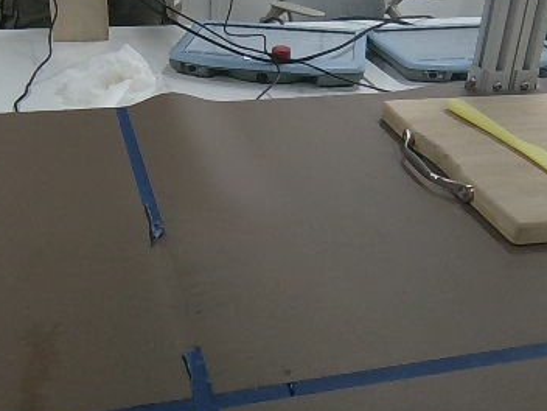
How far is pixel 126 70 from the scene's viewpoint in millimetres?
1000

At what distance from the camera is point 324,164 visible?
0.592 metres

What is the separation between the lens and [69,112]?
0.661 m

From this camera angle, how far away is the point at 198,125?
64.9 cm

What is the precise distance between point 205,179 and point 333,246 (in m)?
0.128

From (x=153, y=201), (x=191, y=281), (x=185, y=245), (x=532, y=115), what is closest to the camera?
(x=191, y=281)

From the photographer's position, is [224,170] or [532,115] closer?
[224,170]

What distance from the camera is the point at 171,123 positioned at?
642 mm

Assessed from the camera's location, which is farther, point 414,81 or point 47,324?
point 414,81

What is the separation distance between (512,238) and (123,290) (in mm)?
258

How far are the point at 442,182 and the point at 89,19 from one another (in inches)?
33.51

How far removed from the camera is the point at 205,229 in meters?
0.488

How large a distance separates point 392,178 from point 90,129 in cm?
26.3

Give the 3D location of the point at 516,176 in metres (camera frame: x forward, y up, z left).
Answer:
(0.545, 0.021, -0.182)

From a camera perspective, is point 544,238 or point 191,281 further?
point 544,238

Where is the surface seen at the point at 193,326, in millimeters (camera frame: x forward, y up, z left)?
(396, -66, 44)

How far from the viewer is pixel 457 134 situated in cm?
61.4

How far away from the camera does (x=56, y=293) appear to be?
0.416 m

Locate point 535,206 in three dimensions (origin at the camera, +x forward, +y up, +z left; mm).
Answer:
(503, -1, -180)

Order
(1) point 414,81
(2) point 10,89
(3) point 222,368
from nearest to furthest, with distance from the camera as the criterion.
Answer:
(3) point 222,368 → (2) point 10,89 → (1) point 414,81

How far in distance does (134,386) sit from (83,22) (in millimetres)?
987

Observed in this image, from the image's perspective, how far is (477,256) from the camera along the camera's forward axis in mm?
479

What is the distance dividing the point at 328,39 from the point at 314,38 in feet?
0.077
